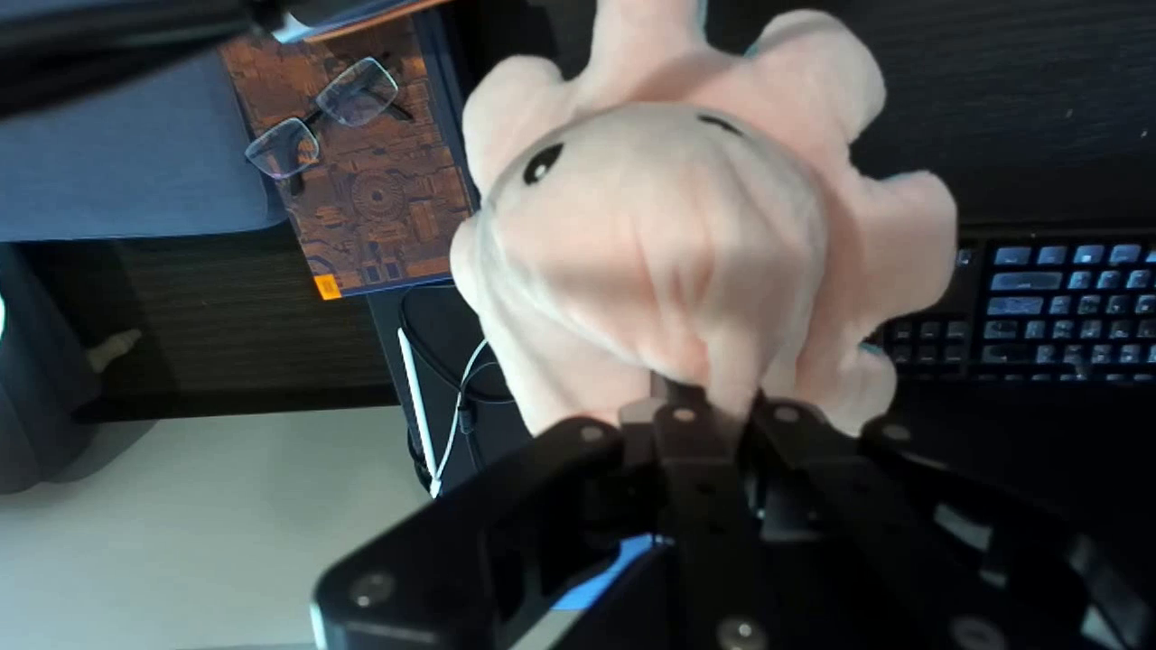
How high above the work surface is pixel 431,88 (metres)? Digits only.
0.055
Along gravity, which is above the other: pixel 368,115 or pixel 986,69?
pixel 368,115
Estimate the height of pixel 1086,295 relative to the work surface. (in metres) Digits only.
0.027
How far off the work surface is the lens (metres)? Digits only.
0.509
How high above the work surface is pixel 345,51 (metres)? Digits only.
0.056
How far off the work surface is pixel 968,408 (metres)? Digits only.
0.080
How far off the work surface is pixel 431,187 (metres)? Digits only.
0.051
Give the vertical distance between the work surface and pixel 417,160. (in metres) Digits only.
0.051
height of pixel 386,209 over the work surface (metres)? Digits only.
0.049
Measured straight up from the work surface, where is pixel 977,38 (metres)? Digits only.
0.000
